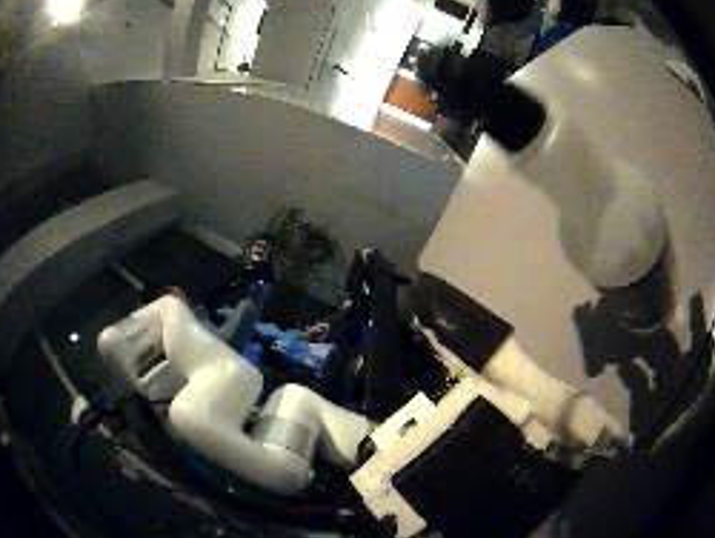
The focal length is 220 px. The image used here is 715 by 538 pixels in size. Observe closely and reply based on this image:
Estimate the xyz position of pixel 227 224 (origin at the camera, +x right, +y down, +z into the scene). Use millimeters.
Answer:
(-1568, -525, 2328)

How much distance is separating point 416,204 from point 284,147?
1.313 metres

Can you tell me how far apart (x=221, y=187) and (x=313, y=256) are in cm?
131.5

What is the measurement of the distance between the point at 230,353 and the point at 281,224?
1992mm

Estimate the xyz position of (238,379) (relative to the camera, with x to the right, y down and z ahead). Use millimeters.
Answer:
(-164, 155, 259)

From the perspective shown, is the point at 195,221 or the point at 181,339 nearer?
the point at 181,339

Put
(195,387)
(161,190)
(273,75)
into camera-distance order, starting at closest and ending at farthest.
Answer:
(195,387), (161,190), (273,75)

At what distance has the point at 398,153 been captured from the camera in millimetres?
1642

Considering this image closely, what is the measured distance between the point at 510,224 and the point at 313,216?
6.312 feet

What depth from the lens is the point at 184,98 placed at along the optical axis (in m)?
1.513

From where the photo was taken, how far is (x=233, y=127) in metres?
1.682

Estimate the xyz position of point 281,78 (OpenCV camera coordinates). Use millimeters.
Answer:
(-1496, -3793, 3226)

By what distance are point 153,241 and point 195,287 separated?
3.516ft

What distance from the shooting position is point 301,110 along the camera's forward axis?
154.4cm

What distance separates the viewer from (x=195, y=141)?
179.0 cm

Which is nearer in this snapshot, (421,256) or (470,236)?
(470,236)

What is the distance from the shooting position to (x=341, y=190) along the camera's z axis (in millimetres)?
1898

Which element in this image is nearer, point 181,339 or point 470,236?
point 181,339

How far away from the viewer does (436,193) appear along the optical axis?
177.8 cm

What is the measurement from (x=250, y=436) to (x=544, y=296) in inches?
17.35

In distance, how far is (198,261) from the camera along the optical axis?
2238 millimetres

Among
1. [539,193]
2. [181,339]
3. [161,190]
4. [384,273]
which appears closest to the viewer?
[181,339]

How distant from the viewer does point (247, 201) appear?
6.945 feet
